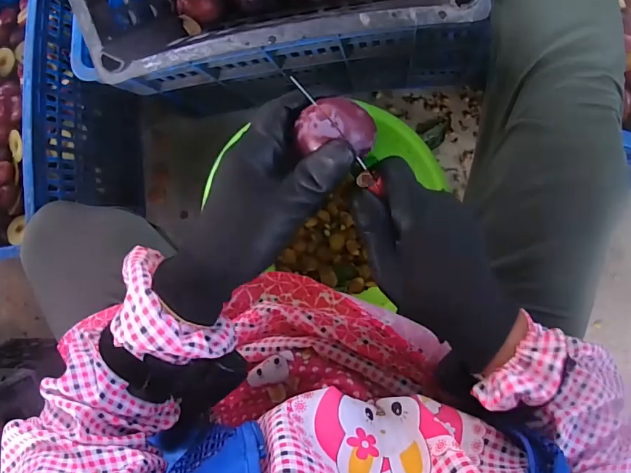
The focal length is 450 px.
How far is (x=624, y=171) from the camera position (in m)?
0.297

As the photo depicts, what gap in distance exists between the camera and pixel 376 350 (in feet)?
1.171

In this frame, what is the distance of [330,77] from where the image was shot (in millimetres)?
605

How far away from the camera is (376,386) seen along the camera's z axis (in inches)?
13.34

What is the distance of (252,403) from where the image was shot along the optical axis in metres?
0.370

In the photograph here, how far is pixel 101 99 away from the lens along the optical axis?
2.303 feet

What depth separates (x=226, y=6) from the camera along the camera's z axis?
1.591 feet

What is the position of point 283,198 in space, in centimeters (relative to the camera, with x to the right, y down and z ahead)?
(-1.8, -2.2, 25.8)

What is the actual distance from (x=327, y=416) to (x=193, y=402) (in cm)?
12.6

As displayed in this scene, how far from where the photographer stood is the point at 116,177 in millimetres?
704

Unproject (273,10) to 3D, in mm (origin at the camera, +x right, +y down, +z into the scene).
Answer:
(-41, -271, 482)

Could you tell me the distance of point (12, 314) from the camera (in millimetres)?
827

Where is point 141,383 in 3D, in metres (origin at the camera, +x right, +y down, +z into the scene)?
(-0.120, 0.101, 0.281)
